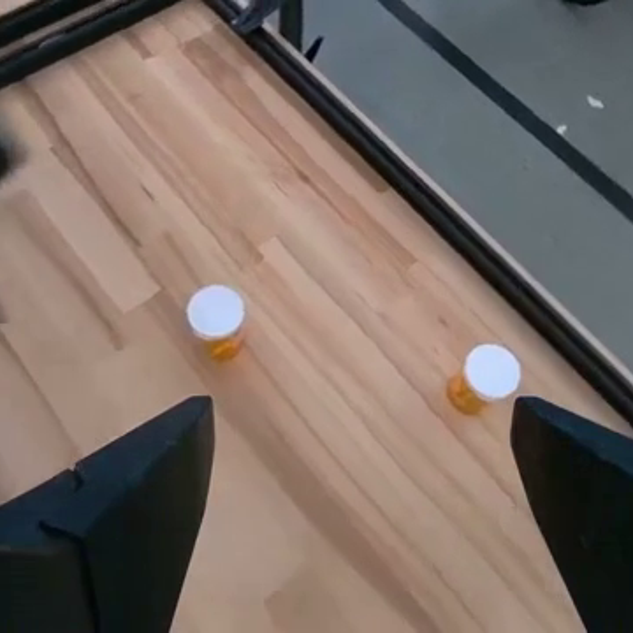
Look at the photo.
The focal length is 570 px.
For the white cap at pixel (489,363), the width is 44 millimetres.
